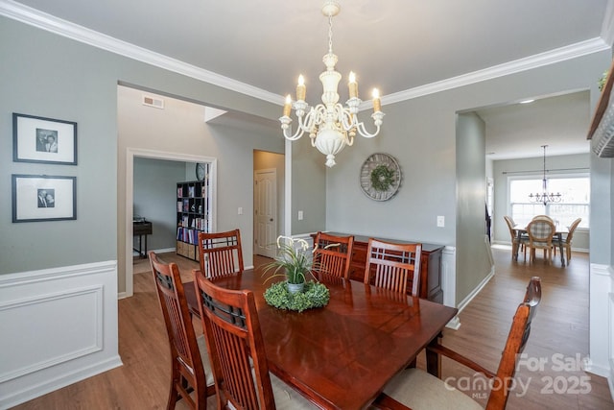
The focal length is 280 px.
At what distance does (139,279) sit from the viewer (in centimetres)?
461

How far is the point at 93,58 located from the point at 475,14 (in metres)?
2.81

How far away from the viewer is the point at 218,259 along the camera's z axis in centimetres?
242

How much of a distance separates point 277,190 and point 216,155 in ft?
5.40

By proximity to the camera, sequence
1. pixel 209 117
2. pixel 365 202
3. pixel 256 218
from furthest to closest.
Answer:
pixel 256 218 > pixel 209 117 > pixel 365 202

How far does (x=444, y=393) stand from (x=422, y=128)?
2666 millimetres

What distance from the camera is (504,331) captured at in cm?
287

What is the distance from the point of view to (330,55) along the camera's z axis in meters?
1.69

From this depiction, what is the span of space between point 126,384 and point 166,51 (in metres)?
2.67

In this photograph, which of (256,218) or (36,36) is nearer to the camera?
(36,36)

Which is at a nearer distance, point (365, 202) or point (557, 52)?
point (557, 52)

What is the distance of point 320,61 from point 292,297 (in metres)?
2.07

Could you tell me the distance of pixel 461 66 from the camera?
103 inches

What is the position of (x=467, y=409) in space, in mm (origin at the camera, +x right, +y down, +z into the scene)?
(673, 856, 1163)

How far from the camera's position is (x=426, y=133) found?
314 centimetres

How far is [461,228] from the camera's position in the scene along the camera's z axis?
3219 mm

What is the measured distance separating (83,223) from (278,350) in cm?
193

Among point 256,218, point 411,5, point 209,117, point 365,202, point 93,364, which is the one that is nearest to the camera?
point 411,5

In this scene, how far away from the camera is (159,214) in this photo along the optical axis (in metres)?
6.84

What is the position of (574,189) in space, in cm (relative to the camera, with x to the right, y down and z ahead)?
(711, -41, 739)

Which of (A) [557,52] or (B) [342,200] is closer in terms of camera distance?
(A) [557,52]

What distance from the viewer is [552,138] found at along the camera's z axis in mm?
5570

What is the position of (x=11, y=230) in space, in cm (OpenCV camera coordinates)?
(-197, 17, 185)
